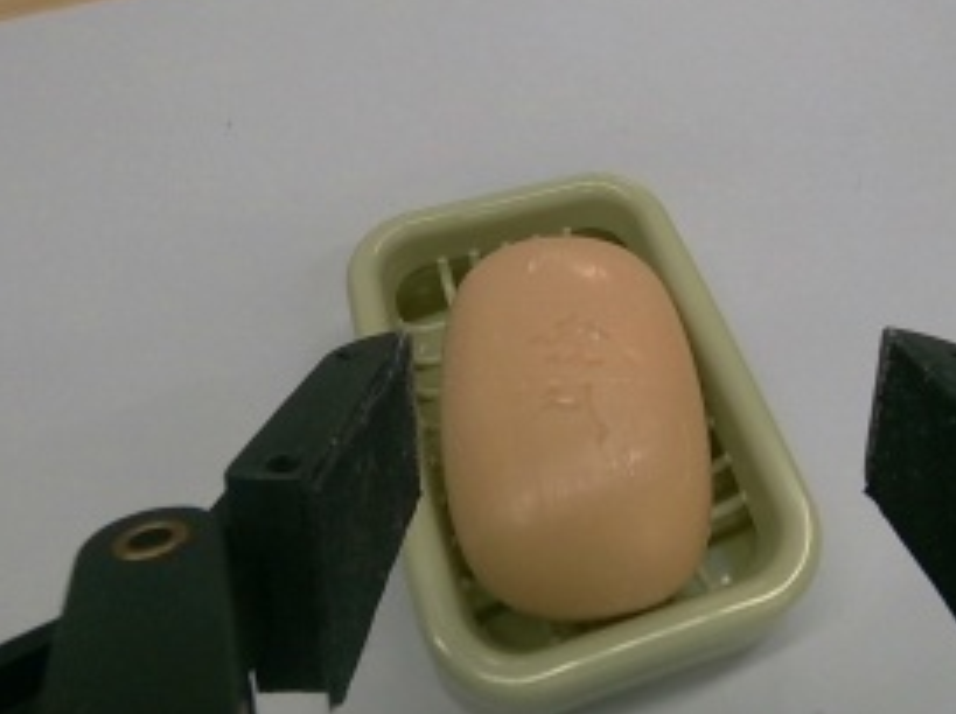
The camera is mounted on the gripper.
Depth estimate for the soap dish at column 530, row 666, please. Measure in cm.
Approximately 14.4 centimeters.
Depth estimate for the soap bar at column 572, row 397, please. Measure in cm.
Approximately 15.5 centimeters.
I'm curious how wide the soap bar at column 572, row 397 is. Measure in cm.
Something like 5.5 centimeters.
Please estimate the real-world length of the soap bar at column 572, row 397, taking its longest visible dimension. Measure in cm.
About 8.3 centimeters.
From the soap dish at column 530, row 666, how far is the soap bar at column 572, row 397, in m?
0.052 meters or so.
